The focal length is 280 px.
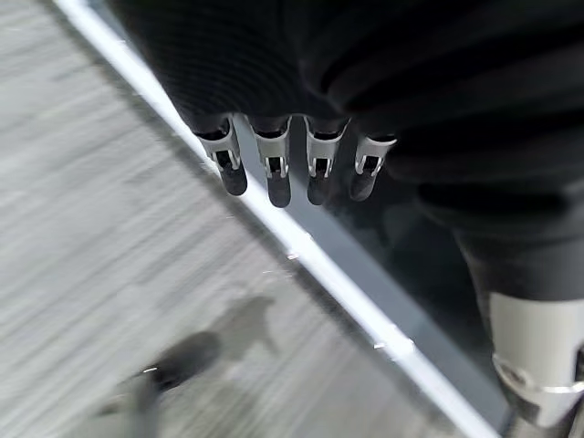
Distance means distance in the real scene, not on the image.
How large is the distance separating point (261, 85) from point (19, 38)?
34.08 inches

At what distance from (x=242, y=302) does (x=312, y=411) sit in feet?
0.768

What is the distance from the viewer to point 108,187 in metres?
0.537

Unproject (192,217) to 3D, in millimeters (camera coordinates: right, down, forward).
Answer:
(-206, -35, 559)

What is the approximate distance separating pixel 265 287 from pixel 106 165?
38.5 centimetres

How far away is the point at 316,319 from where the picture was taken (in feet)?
1.853

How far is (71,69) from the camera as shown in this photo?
596 millimetres

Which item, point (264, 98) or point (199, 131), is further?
point (199, 131)

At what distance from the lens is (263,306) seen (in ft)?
1.793

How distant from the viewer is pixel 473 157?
0.058 m

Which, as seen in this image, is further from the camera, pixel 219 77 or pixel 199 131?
pixel 199 131

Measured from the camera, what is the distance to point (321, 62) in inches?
2.35

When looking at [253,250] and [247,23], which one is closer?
[247,23]

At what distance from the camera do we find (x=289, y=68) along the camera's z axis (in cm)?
6.6

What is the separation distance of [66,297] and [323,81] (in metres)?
0.579

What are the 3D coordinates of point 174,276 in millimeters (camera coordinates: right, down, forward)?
(-225, 76, 521)

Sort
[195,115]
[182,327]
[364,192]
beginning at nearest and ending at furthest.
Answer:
1. [195,115]
2. [364,192]
3. [182,327]

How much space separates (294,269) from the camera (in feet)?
1.905

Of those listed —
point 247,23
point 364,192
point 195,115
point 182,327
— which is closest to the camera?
point 247,23

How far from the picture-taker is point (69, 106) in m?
0.568

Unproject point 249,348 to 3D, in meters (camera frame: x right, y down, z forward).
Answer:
(-0.089, 0.206, 0.523)

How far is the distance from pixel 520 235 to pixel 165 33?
0.086 meters
